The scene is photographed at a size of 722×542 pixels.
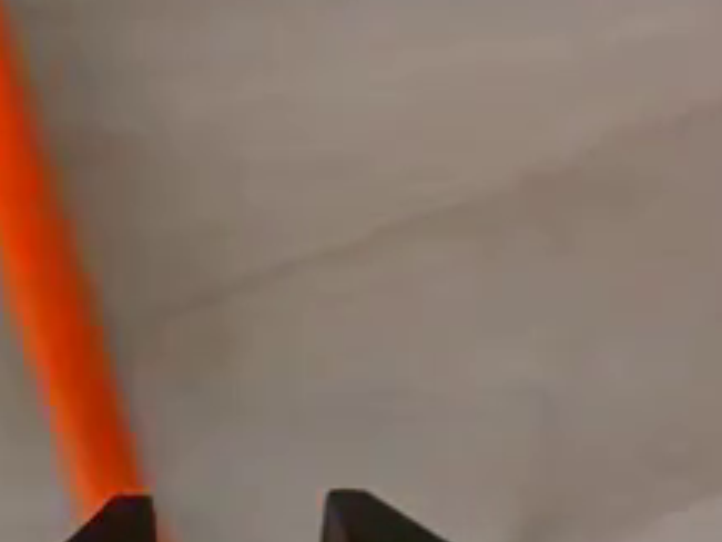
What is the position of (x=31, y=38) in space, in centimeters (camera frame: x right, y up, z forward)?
(-3.2, 2.3, 10.1)

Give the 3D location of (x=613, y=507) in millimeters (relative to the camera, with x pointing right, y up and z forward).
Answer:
(29, -29, 137)

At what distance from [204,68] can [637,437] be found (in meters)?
0.068

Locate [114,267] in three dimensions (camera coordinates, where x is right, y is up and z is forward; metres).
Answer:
(-0.025, 0.000, 0.109)

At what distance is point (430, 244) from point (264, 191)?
0.019 m

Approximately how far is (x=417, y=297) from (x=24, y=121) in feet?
0.152

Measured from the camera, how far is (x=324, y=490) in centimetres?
12.4

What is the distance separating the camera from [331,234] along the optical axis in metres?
0.116

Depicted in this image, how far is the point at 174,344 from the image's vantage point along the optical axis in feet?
0.372

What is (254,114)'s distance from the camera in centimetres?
11.0

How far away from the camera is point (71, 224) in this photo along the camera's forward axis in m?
0.106

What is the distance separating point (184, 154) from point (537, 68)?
38mm

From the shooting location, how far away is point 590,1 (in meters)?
0.119

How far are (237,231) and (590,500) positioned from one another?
0.183 feet

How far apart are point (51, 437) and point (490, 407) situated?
50 mm

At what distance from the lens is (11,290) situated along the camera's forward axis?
10.6cm

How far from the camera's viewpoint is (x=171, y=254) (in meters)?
0.111

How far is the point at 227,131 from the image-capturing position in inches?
4.32
